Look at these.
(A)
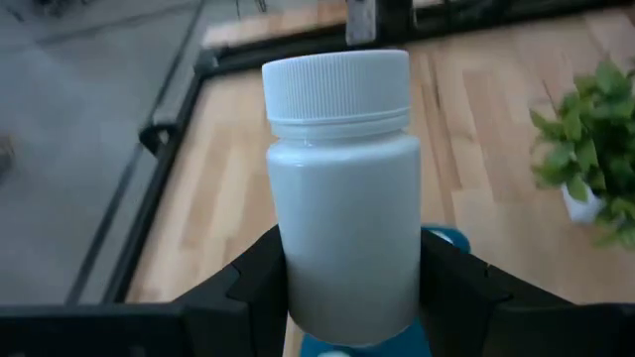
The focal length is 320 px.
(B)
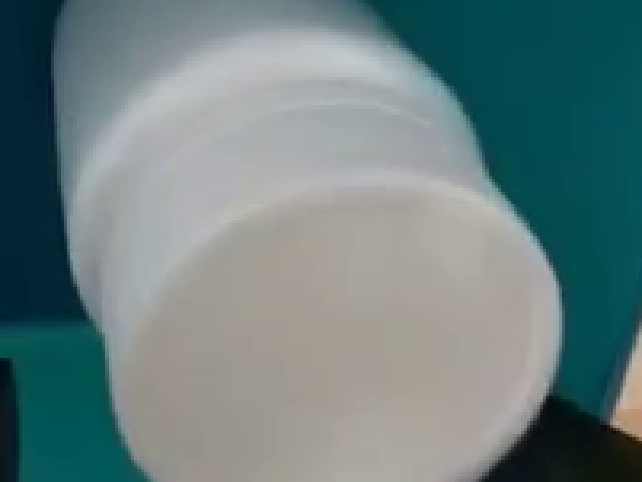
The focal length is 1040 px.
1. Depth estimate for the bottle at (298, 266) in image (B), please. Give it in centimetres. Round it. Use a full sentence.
In camera coordinates, the bottle at (298, 266) in image (B) has a depth of 8 centimeters.
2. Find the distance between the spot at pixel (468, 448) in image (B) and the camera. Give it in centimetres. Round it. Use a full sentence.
Measured from the camera, the spot at pixel (468, 448) in image (B) is 9 centimeters away.
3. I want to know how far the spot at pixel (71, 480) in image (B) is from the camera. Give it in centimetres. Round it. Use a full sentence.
The spot at pixel (71, 480) in image (B) is at a depth of 13 centimeters.
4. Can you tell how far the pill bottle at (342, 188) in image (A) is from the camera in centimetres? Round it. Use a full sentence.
From where the picture was taken, the pill bottle at (342, 188) in image (A) is about 7 centimeters away.
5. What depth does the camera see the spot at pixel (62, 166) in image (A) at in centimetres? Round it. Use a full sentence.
From the look of it, the spot at pixel (62, 166) in image (A) is 216 centimeters from the camera.
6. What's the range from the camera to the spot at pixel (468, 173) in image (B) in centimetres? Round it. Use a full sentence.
Relative to the camera, the spot at pixel (468, 173) in image (B) sits at a depth of 8 centimeters.
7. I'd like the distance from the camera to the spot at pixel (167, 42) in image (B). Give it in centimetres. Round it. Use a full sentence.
Along the camera's viewing axis, the spot at pixel (167, 42) in image (B) is 9 centimeters out.
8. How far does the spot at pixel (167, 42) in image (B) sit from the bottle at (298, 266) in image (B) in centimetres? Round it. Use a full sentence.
A straight line from the bottle at (298, 266) in image (B) to the spot at pixel (167, 42) in image (B) would be 3 centimeters long.
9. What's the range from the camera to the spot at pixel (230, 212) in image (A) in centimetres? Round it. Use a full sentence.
Seen from the camera, the spot at pixel (230, 212) in image (A) lies at a depth of 44 centimeters.
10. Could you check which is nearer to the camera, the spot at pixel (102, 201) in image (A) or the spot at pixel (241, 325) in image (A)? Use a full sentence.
Between the spot at pixel (102, 201) in image (A) and the spot at pixel (241, 325) in image (A), the one more in the foreground is the spot at pixel (241, 325) in image (A).
